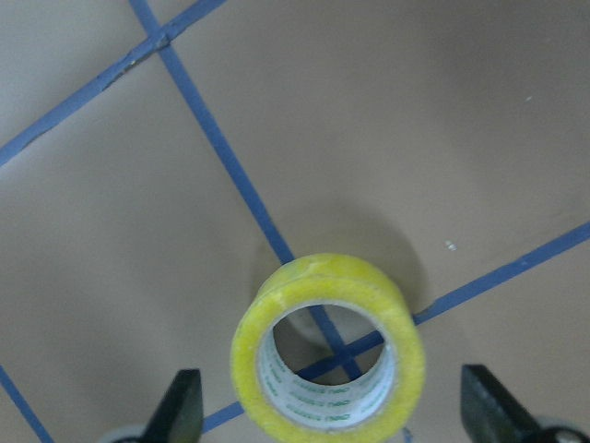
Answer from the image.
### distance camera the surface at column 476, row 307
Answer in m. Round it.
0.28 metres, roughly.

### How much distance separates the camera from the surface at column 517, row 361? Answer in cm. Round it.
28 centimetres from the camera.

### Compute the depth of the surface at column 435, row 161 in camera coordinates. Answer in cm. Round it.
Somewhere near 26 centimetres.

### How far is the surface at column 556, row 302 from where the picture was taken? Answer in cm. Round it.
Somewhere near 27 centimetres.

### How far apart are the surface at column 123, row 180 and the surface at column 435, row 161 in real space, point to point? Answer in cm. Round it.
The distance is about 20 centimetres.

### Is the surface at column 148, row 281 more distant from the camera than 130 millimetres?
Yes

